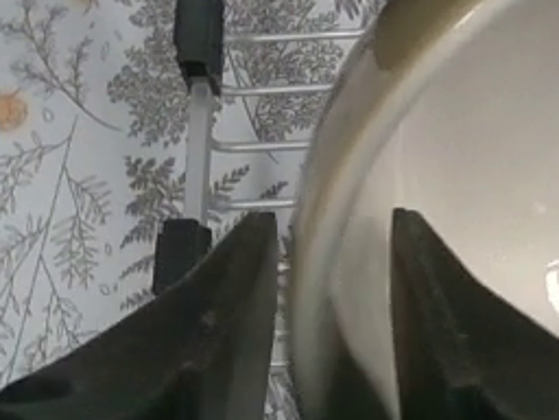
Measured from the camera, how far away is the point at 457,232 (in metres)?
0.156

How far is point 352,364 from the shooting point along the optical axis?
0.395 feet

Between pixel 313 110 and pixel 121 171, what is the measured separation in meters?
0.086

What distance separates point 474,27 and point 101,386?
0.050m

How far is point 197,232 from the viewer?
0.268 m

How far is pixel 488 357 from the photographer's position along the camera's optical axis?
84 mm

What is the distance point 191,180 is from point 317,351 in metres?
0.189

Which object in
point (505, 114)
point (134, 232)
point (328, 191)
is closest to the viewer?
point (328, 191)

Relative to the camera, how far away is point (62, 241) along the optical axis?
0.366 meters

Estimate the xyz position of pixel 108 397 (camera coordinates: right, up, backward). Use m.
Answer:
(-0.014, -0.015, -0.073)

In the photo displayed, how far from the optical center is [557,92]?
14.7cm

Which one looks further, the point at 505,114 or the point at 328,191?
the point at 505,114

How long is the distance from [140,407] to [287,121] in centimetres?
30.8

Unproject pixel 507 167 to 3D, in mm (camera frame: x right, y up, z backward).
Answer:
(42, 8, -154)

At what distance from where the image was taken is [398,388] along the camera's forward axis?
0.411 ft

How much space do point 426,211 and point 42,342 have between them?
0.240 metres

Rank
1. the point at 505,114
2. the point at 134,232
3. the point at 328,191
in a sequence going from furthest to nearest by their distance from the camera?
the point at 134,232
the point at 505,114
the point at 328,191

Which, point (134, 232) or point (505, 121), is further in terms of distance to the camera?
point (134, 232)

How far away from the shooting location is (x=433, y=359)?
8.4 centimetres

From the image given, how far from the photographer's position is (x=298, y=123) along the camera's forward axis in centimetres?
37.0

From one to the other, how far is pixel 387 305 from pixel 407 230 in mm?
17

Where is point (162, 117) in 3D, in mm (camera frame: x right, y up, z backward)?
(-51, 41, -379)
